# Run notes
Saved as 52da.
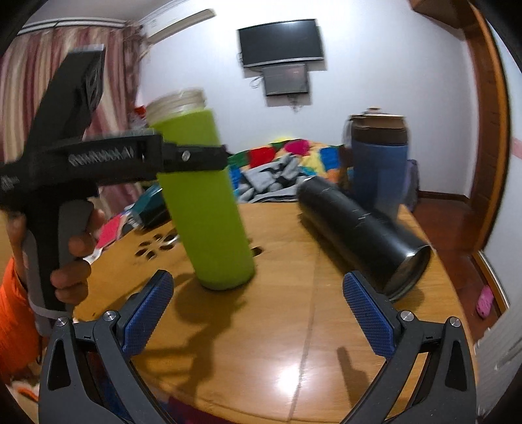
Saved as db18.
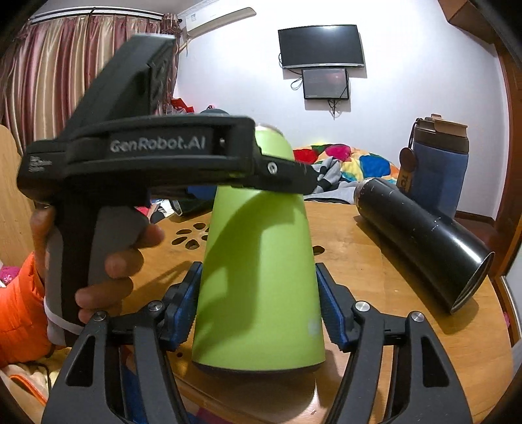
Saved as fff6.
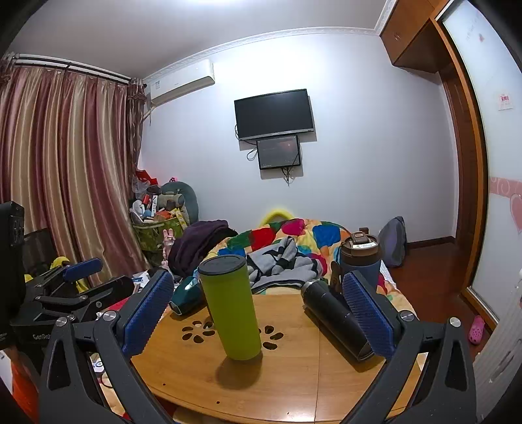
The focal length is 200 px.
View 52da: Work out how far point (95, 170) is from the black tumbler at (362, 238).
About 7.7 in.
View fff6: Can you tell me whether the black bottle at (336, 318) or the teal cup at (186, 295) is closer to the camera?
The black bottle.
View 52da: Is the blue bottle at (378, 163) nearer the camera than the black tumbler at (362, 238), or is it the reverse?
The black tumbler.
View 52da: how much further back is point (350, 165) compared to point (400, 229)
About 3.8 in.
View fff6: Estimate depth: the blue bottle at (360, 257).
About 11.9 in.
